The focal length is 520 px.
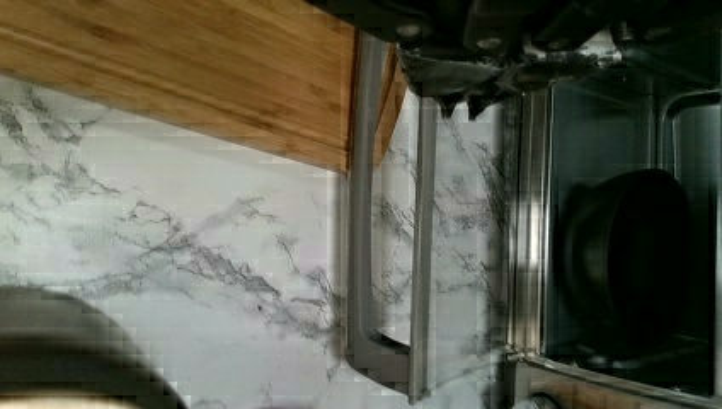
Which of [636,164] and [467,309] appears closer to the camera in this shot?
[467,309]

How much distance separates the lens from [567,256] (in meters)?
0.498

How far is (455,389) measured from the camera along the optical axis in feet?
1.594

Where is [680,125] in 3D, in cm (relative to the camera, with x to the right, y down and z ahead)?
(35.7, -8.5, 60.4)

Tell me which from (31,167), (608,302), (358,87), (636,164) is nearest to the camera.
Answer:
(31,167)

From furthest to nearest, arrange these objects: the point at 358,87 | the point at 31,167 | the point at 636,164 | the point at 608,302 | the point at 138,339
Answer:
the point at 636,164 > the point at 608,302 > the point at 358,87 > the point at 138,339 > the point at 31,167

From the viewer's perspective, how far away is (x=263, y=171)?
0.379m

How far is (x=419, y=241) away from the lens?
0.359 metres

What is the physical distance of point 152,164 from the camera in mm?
336

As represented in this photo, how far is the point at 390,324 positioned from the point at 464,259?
10.0cm

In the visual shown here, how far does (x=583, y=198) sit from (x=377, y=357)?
28.2cm

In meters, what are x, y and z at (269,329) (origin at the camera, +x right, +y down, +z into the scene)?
(-0.072, 0.095, 0.382)

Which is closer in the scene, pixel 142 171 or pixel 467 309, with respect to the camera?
pixel 142 171

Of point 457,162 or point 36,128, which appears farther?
point 457,162

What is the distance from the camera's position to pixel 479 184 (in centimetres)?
50.4

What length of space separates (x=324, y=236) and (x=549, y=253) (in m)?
0.215

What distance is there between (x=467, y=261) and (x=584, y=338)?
0.481 feet

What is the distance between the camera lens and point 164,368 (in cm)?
34.0

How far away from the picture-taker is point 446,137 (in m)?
0.482

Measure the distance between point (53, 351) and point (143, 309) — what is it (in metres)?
0.146

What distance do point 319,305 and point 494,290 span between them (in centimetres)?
19.5

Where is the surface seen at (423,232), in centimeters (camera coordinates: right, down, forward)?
(3.8, 2.3, 36.4)

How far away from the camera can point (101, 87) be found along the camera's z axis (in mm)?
303
